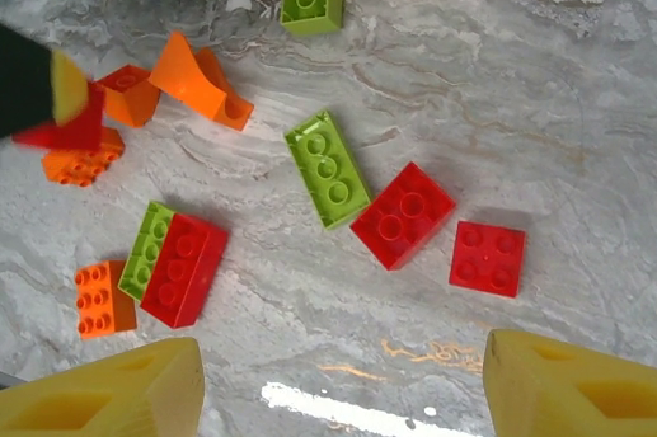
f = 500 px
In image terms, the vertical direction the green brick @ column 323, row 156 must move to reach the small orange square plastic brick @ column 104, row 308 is down.
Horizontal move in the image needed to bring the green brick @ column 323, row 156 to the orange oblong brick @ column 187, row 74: left.
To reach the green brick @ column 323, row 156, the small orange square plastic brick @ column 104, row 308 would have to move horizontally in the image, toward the right.
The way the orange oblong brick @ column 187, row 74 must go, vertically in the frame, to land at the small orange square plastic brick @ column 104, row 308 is down.
